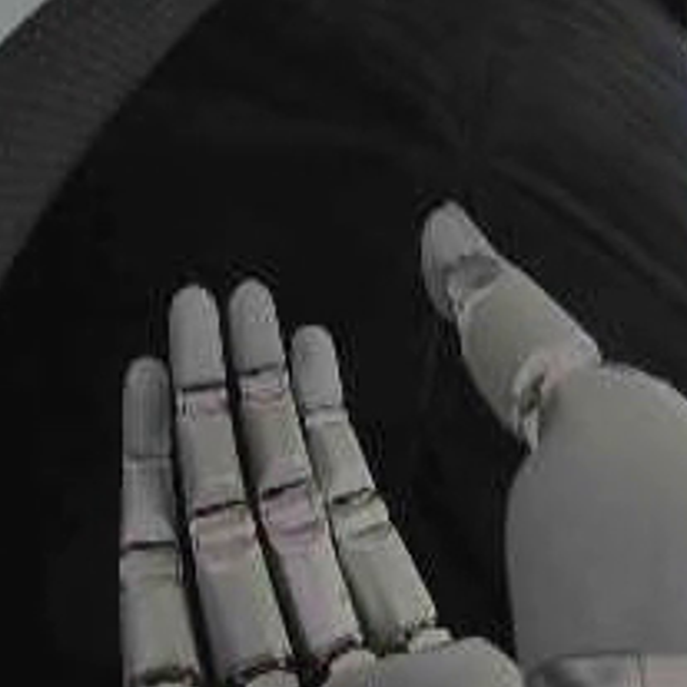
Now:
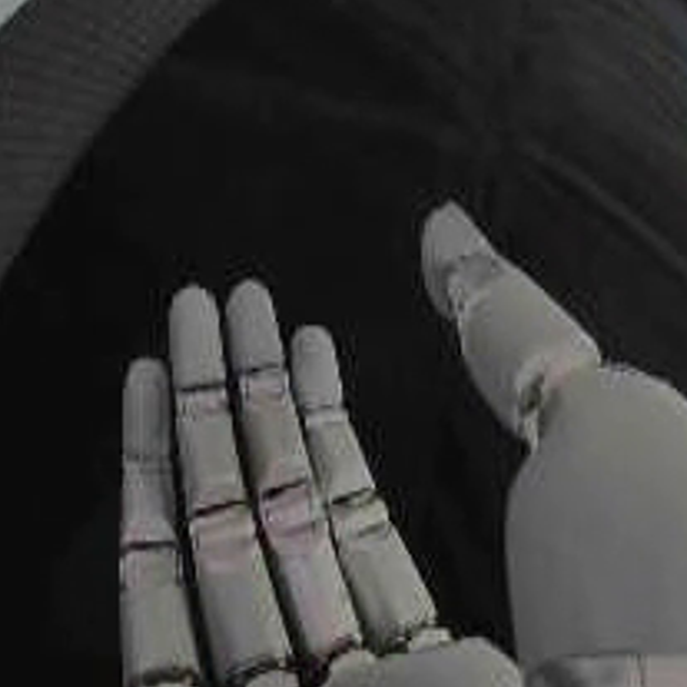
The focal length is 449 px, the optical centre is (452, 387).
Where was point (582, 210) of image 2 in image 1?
[560, 224]
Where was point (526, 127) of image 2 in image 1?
[502, 143]
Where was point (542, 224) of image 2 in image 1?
[520, 240]
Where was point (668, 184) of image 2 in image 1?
[646, 193]
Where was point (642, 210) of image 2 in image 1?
[620, 221]
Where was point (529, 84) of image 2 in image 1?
[505, 100]
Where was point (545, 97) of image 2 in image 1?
[522, 112]
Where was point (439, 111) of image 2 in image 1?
[415, 130]
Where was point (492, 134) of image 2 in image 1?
[469, 152]
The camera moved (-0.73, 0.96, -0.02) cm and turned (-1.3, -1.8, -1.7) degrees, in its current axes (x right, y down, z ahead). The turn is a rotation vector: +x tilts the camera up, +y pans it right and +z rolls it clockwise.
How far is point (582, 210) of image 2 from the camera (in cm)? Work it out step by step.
Match in image 1: (560, 224)
Lens distortion: too large to triangulate
Depth by eye ≈ 81.8 cm
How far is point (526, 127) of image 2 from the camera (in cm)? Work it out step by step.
Match in image 1: (502, 143)
Lens distortion: too large to triangulate
Depth by eye ≈ 81.2 cm
